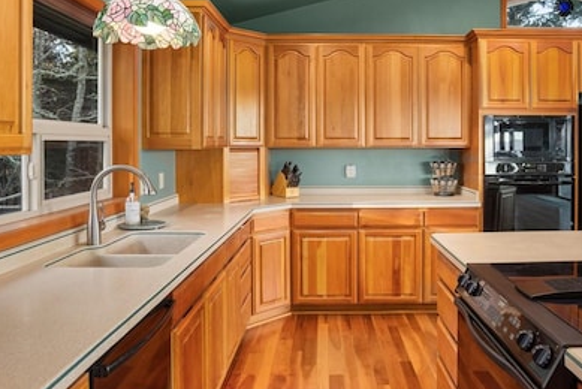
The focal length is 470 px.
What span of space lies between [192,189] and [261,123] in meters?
0.74

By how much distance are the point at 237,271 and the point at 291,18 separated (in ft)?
7.88

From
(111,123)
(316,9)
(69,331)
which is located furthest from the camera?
(316,9)

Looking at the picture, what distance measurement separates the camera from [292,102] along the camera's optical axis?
3805 mm

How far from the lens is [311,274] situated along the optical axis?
12.0 ft

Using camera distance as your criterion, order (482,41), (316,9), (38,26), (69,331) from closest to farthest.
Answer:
(69,331), (38,26), (482,41), (316,9)

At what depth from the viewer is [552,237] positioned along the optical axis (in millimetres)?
2086

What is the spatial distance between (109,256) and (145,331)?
2.62ft

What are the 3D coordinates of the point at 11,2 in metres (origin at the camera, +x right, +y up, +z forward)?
(-0.66, 0.46, 1.14)

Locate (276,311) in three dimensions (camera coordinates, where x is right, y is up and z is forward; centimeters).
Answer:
(-9, -86, 361)

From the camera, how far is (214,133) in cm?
324

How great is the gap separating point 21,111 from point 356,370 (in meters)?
2.27

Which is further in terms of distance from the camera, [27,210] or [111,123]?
[111,123]

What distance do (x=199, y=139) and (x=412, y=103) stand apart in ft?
5.86

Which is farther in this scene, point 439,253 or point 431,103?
point 431,103

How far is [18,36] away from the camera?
1176 millimetres

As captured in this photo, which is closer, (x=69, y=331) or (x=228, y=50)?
(x=69, y=331)

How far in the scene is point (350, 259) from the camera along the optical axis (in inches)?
143

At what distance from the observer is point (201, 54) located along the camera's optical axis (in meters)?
3.02

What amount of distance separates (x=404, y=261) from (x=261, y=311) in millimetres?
1136

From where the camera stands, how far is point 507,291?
1.37 m

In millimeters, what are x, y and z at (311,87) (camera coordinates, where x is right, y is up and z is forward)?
(180, 887, 3766)

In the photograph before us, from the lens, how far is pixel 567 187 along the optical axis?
3.43 metres
